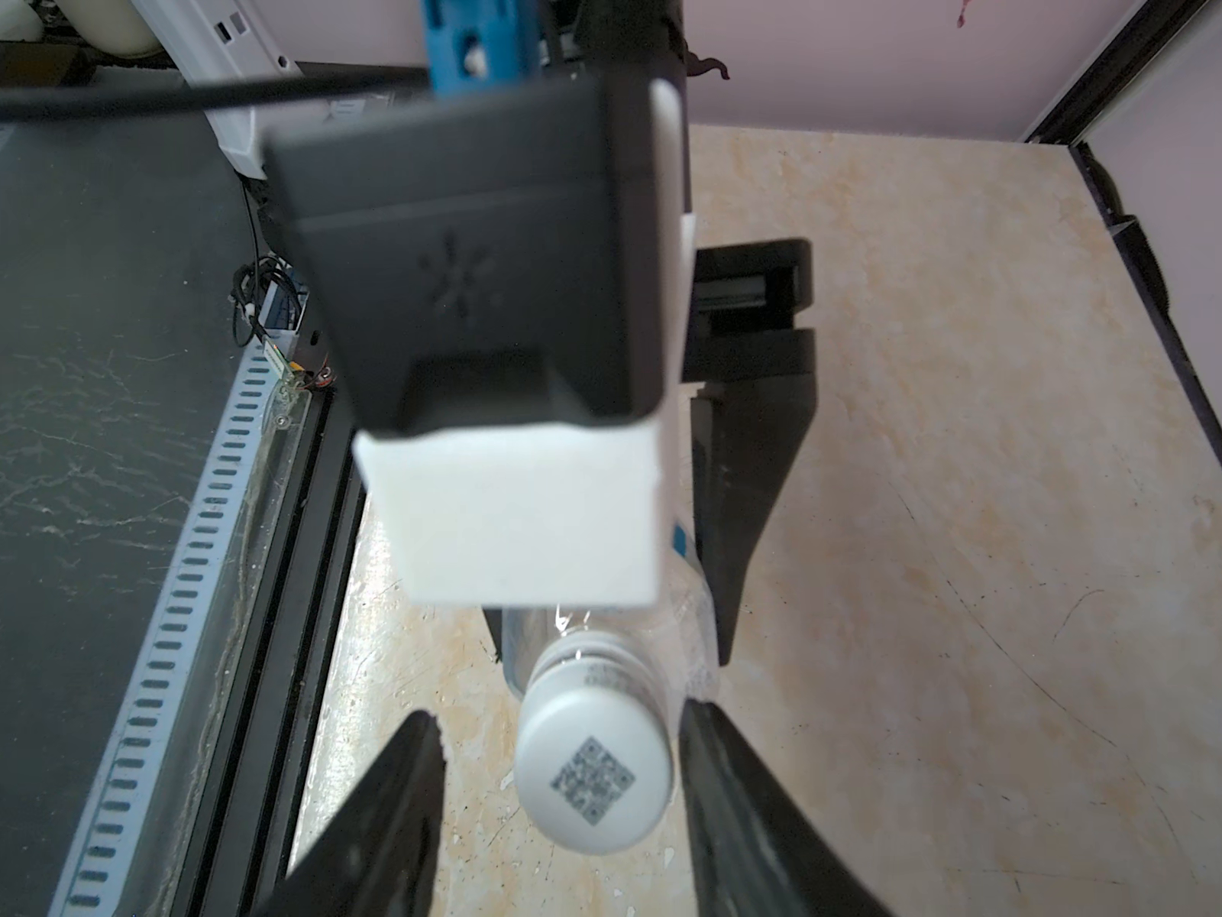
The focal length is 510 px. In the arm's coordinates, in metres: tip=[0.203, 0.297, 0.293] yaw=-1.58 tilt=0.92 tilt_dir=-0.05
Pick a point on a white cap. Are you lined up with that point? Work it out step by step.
White cap: at (592, 750)
Where the gripper would land, going straight down: (565, 734)
Gap right in the picture ≈ 0.004 m
Gap up in the picture ≈ -0.002 m
Picture right, in the arm's axes = (cos(yaw), sin(yaw)) = (cos(-1.58), sin(-1.58)) = (-0.009, -1.000)
Picture up, in the arm's axes = (-sin(yaw), cos(yaw)) = (1.000, -0.009)
Move = gap right × picture right + gap up × picture up = 0.004 × (-0.009, -1.000) + (-0.002) × (1.000, -0.009) = (-0.002, -0.004) m
Target = tip + move = (0.203, 0.297) + (-0.002, -0.004) = (0.201, 0.293) m
Length of the move = √((-0.002)² + (-0.004)²) = 0.004 m
Lined up (within 0.02 m)? 0.004 < 0.02, so yes
